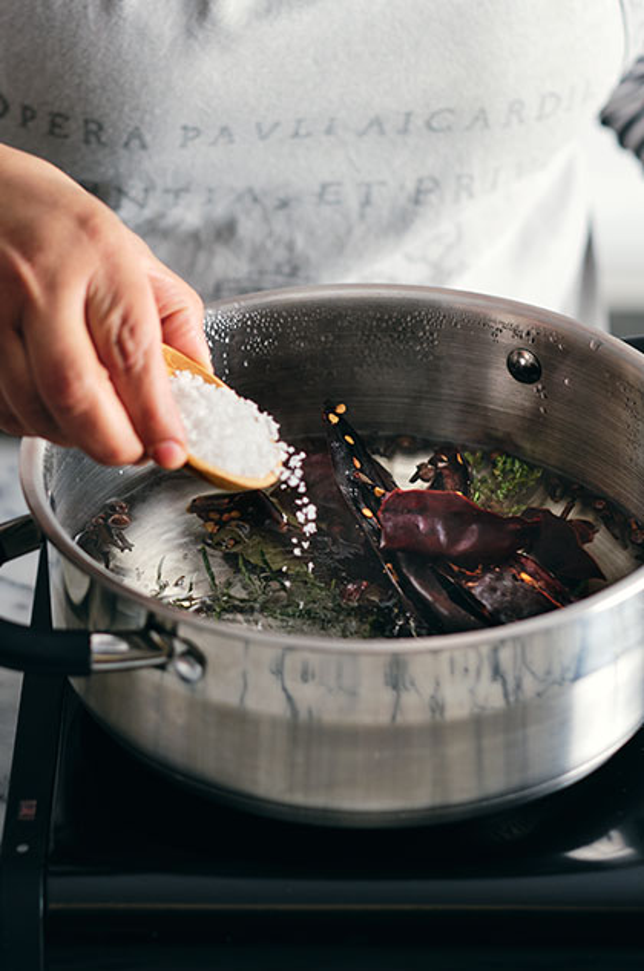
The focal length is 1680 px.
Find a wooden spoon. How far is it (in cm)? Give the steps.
Location: (198, 463)
Edges: (166, 345), (239, 490)
Size in the image = √((239 - 166)² + (490 - 345)²) = 162 px
Physical size ≈ 6.0 cm
Distance from the camera = focal length × physical size / size in the image = 1680 × 6.0 / 162 = 62.2 cm
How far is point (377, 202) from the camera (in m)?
0.856
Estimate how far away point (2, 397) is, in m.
0.589
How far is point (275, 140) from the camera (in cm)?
81.5
